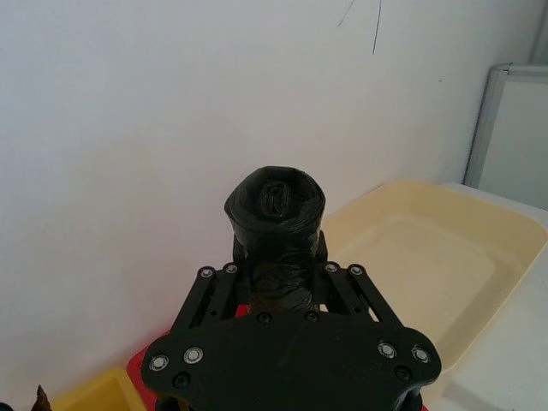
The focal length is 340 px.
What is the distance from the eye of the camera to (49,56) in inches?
9.52

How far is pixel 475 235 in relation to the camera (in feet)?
1.95

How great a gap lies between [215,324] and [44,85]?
239mm

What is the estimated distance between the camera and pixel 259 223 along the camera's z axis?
0.469 feet

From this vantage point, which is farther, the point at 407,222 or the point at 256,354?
the point at 407,222

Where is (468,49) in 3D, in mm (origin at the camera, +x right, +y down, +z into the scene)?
(400, -323, 681)

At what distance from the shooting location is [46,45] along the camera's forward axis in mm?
238

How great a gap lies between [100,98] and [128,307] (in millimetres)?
214

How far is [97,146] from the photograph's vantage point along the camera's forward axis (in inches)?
11.29

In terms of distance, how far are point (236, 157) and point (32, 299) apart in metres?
0.24

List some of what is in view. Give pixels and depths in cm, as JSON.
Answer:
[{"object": "grey-framed white panel", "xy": [518, 138], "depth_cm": 82.0}]

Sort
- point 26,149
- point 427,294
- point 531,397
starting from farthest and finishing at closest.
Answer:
point 427,294
point 531,397
point 26,149

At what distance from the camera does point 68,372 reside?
1.081 ft

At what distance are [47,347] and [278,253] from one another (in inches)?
11.30

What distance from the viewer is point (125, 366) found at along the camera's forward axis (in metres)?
0.38

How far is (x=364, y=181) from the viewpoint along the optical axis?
23.68 inches

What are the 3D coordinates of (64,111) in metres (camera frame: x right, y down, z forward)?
(-0.163, -0.075, 0.261)

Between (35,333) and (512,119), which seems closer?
(35,333)
